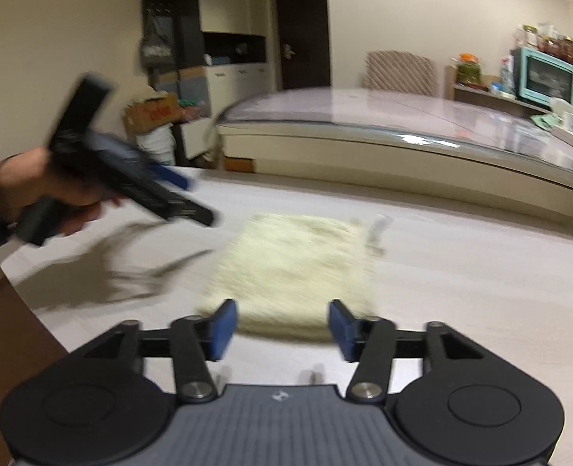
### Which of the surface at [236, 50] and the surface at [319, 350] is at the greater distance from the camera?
The surface at [236, 50]

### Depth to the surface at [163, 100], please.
6.4ft

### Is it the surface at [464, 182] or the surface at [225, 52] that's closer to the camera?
The surface at [464, 182]

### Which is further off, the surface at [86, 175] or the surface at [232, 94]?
The surface at [232, 94]

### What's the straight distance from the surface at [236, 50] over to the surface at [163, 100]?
4.6ft

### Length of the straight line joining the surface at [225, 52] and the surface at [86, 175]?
10.3ft

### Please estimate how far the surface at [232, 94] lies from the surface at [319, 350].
9.5ft

